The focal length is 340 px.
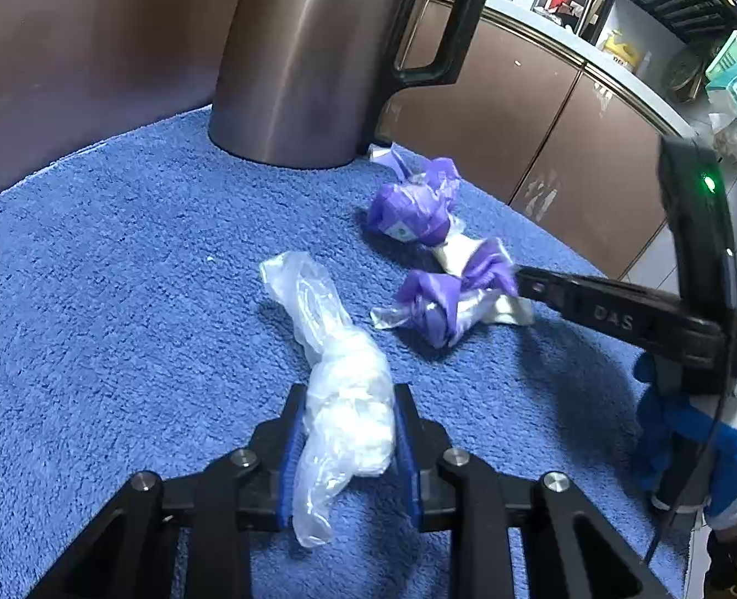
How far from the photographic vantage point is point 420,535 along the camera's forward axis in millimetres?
101

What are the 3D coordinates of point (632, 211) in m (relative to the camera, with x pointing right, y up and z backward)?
(0.770, 0.255, -0.734)

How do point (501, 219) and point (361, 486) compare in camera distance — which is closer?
point (361, 486)

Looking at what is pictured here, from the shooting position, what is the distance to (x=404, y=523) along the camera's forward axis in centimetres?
10.3

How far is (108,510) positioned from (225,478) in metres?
0.030

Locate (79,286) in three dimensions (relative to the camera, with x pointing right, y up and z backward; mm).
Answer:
(-138, 7, -118)

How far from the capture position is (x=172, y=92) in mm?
253

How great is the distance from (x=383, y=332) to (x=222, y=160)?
0.181 metres

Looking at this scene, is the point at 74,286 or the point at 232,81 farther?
the point at 232,81

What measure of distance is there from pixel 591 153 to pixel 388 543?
98.4 centimetres

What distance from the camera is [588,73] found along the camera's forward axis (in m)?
0.582

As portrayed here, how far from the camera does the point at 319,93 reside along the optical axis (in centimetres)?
21.1

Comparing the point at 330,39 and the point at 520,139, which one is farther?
the point at 520,139

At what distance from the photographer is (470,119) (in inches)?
31.66

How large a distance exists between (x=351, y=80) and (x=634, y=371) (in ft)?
0.880

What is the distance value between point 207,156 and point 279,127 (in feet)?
0.199

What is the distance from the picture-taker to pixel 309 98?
0.212 meters

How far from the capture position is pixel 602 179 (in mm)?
733

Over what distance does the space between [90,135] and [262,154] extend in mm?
169

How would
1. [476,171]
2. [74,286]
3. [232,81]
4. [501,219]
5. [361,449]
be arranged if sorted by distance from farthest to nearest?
[476,171] → [501,219] → [232,81] → [74,286] → [361,449]

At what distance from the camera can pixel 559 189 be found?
2.657ft

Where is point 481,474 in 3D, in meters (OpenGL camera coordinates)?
(0.027, -0.040, -0.067)

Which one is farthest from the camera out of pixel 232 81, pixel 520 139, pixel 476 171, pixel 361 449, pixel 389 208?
pixel 476 171
